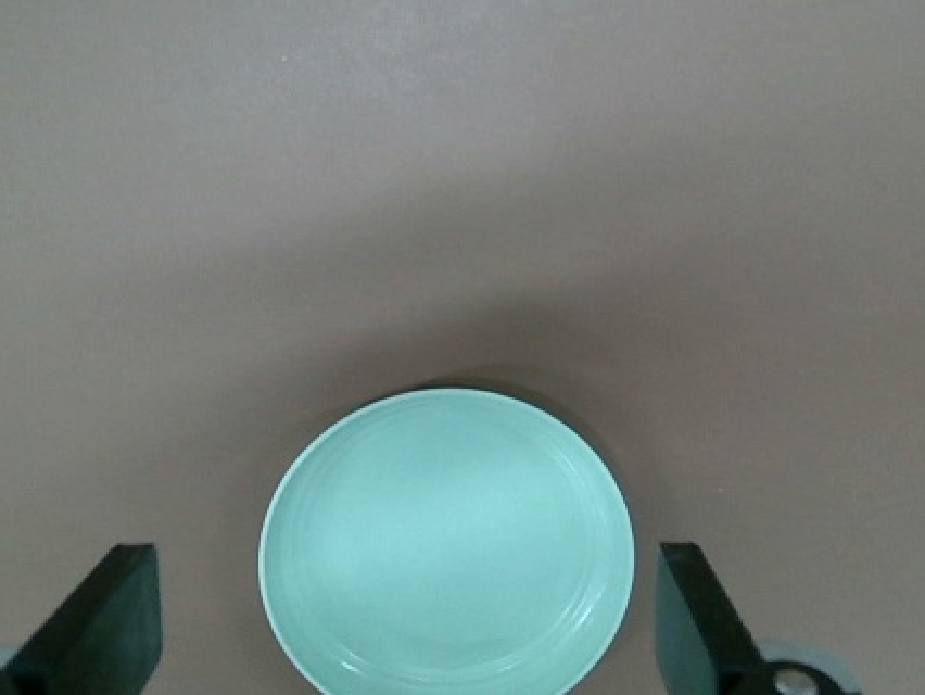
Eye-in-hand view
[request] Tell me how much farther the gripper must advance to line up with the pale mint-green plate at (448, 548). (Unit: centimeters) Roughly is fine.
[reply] 29 centimetres.
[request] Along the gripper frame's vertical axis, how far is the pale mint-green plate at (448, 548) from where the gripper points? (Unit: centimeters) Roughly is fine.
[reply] 13 centimetres down.
